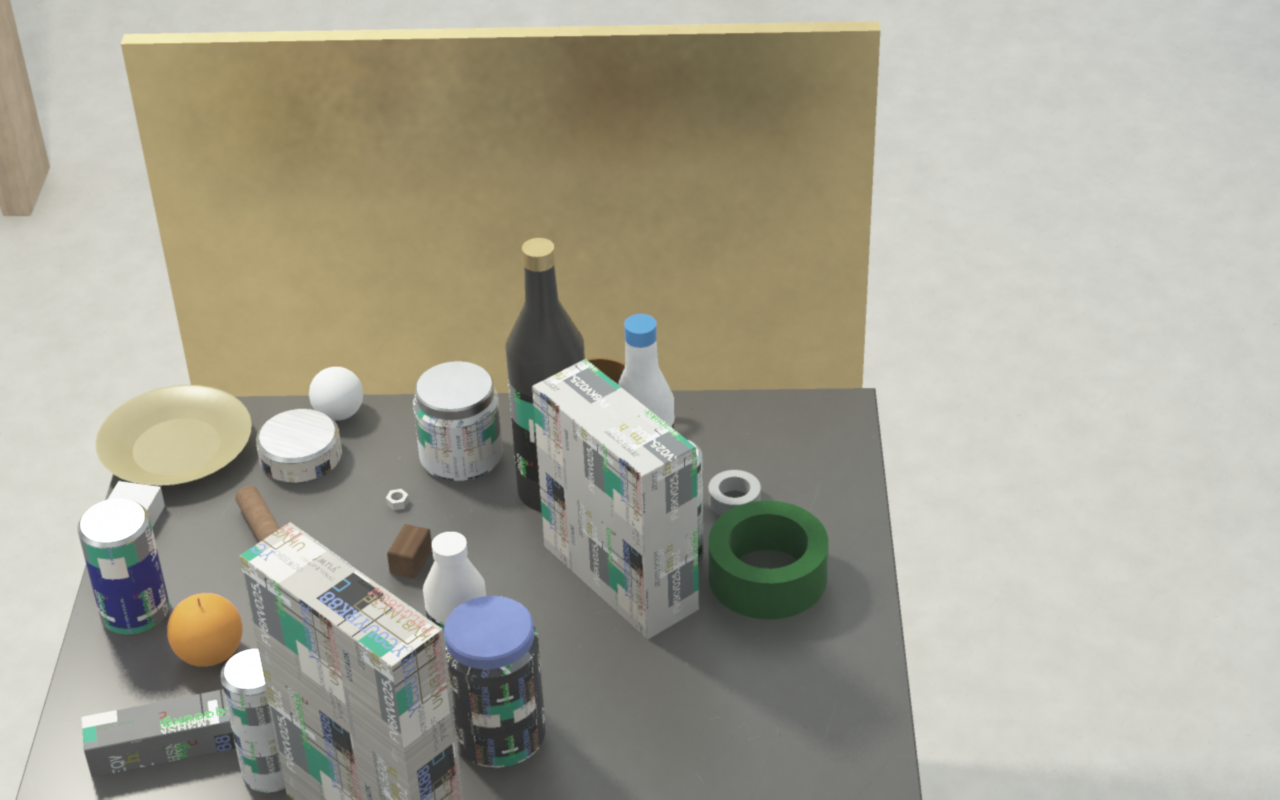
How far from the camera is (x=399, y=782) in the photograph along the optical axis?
5.635 feet

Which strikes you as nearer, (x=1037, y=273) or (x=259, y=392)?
(x=259, y=392)

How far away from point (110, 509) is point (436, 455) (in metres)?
0.341

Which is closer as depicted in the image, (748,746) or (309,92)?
(748,746)

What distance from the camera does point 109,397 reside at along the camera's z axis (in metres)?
3.757

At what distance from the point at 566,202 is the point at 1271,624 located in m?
1.427

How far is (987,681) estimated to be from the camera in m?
3.191

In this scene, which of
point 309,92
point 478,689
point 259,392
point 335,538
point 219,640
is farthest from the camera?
point 259,392

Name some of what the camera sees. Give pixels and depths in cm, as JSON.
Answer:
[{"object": "can", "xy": [252, 722], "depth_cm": 184.3}]

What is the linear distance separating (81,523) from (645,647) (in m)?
0.536

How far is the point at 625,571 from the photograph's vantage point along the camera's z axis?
2014 mm

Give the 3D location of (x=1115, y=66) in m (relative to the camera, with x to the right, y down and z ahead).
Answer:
(0.990, -0.695, 4.510)

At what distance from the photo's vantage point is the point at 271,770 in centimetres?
188.4

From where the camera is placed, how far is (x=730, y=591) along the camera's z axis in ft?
6.726

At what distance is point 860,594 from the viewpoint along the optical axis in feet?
6.813

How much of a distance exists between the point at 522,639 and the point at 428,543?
0.998 feet

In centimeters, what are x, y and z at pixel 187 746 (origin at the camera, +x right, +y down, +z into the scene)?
(-40.3, 30.9, 193.0)

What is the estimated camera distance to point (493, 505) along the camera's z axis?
2188 mm
